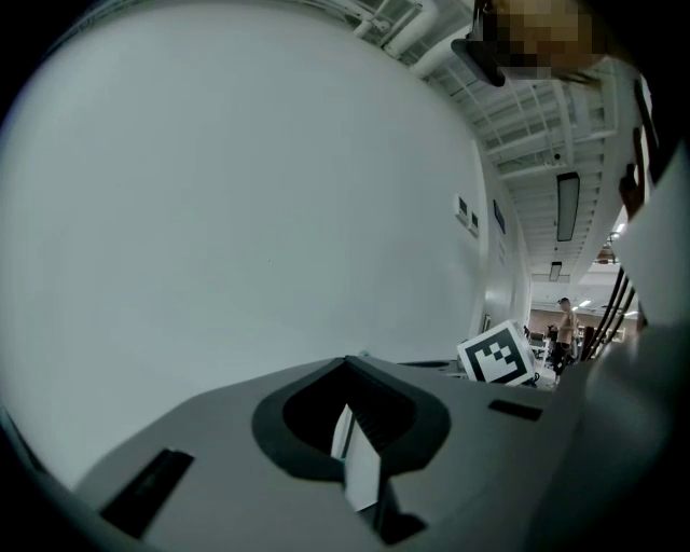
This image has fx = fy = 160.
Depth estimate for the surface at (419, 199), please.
The camera is 15 in from the surface at (419, 199).
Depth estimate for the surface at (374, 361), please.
The camera is 4 in from the surface at (374, 361).
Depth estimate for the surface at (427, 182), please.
The camera is 16 in from the surface at (427, 182).
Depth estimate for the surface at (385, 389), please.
The camera is 3 in from the surface at (385, 389).
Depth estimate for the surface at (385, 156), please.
The camera is 13 in from the surface at (385, 156).
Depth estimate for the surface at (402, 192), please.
The camera is 14 in from the surface at (402, 192).
